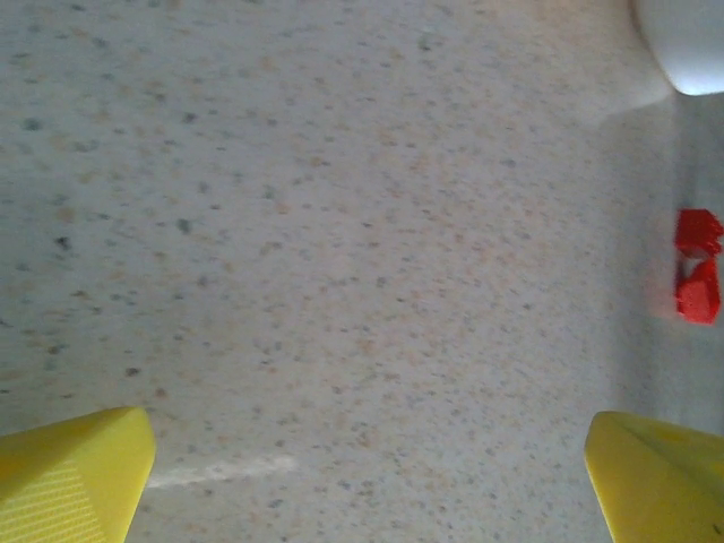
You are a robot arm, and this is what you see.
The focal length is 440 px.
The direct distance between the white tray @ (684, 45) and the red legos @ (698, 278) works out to 0.189 metres.
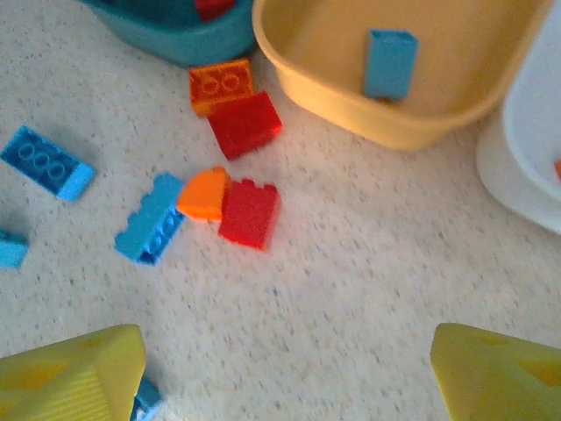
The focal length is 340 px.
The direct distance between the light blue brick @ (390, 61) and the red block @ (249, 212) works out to 0.144 metres.
